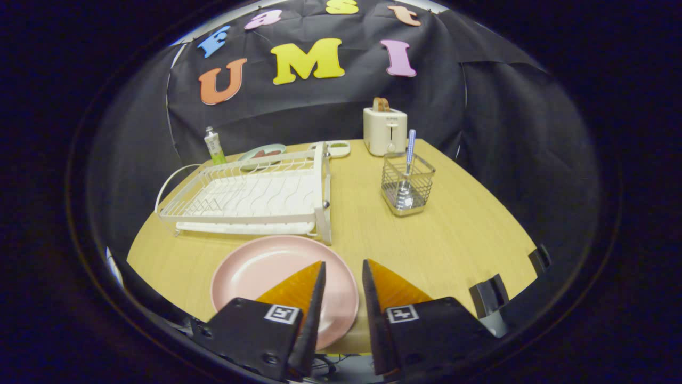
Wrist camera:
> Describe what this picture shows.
A gripper with two orange fingers reaches over a pink plate, with a dish rack, a wire basket and a toaster beyond it and colourful letters on a dark backdrop.
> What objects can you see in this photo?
There is a pink plate, a white dish rack, a wire basket holding a utensil, a toaster with bread in it, a small bottle with green in it, and colourful letters on a dark cloth.
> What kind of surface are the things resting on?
They are on a light wood-coloured table with dark cloth hung around it.
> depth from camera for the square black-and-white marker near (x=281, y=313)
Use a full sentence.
The square black-and-white marker near (x=281, y=313) lies at roughly 6.0 centimeters from the camera.
